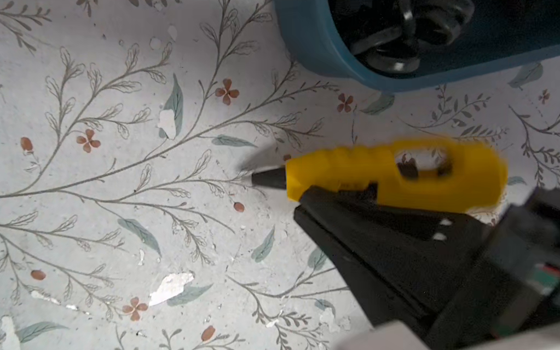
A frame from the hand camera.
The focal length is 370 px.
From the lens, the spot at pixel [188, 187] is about 219 millimeters away.
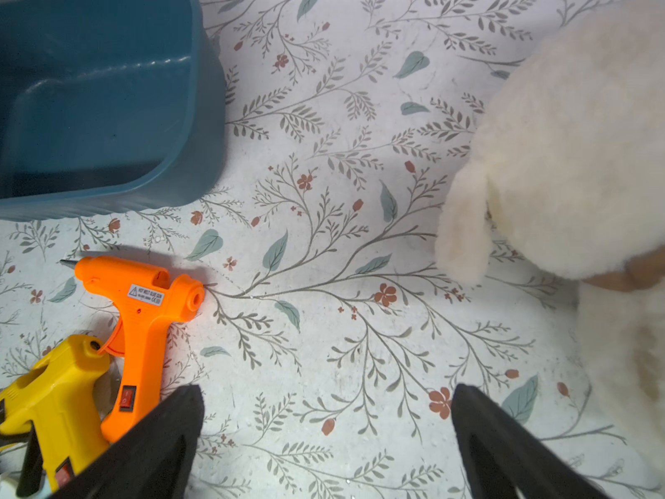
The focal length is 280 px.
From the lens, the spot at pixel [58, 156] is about 259 millimeters away.
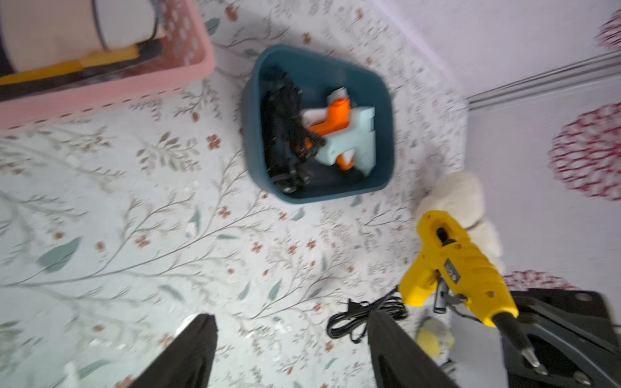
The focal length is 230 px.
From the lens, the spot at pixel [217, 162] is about 260 millimeters away.
